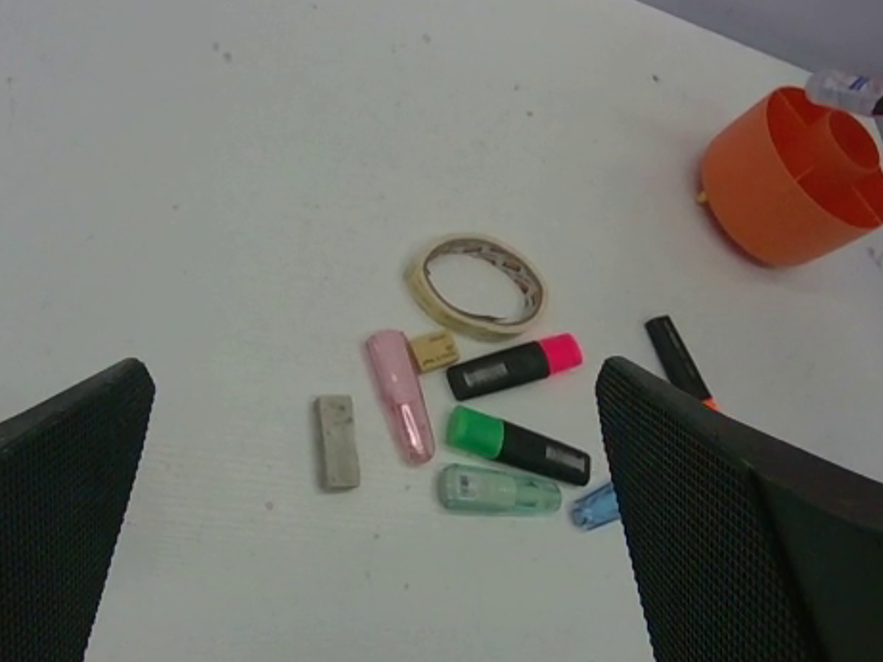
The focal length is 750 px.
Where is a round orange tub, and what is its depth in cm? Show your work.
Location: (792, 176)
Endpoints: (713, 215), (871, 136)
Span in the image = sqrt((871 - 713)^2 + (215 - 136)^2) = 177 px
Physical span: about 14.6 cm
Depth = focal length * physical span / span in the image = 750 * 14.6 / 177 = 61.9 cm
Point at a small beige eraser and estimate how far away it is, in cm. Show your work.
Location: (338, 425)
Endpoints: (334, 397), (342, 489)
Span in the image = sqrt((342 - 334)^2 + (489 - 397)^2) = 92 px
Physical span: about 5.3 cm
Depth = focal length * physical span / span in the image = 750 * 5.3 / 92 = 43.2 cm
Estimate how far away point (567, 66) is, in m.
0.693
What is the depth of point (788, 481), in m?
0.087
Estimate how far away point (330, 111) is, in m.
0.546
